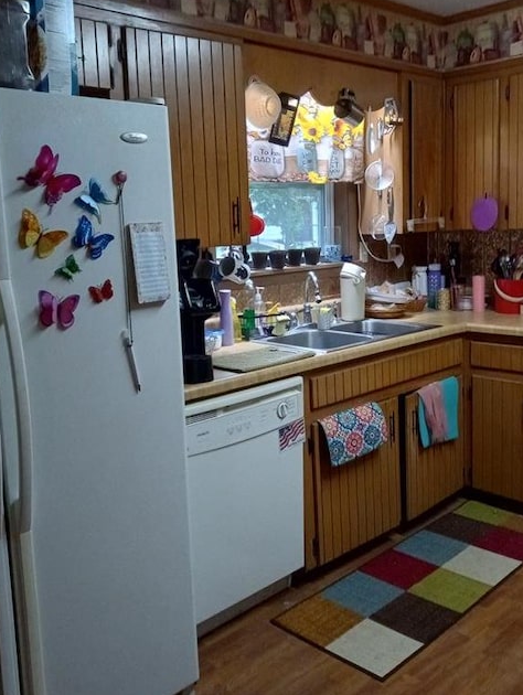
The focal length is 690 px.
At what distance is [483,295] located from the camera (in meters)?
3.70

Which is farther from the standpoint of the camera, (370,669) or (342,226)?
(342,226)

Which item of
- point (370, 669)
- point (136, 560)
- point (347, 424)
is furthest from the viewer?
point (347, 424)

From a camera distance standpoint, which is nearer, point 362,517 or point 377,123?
point 362,517

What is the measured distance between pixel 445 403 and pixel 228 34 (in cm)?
183

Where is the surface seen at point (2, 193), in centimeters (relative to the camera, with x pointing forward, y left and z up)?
(152, 57, 34)

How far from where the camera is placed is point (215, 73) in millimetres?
2577

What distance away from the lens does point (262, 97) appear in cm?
288

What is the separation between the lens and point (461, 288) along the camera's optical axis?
3.80 metres

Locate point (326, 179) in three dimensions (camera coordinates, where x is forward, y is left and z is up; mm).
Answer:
(3295, -313, 816)

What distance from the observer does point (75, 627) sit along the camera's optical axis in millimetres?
1782

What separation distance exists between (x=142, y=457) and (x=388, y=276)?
7.76 ft

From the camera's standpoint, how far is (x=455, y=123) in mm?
3662

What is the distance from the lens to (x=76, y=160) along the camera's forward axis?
164 centimetres

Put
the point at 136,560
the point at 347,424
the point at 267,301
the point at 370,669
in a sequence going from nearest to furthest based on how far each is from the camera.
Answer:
the point at 136,560
the point at 370,669
the point at 347,424
the point at 267,301

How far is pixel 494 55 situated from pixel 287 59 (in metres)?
1.30

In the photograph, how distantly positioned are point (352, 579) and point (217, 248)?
1.47m

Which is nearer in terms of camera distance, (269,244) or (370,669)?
(370,669)

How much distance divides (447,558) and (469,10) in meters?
2.75

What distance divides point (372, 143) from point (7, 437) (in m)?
2.48

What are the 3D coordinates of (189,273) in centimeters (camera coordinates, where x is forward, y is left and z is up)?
(239, 25, 26)

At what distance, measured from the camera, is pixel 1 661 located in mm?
1652

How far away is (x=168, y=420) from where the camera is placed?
1910 mm
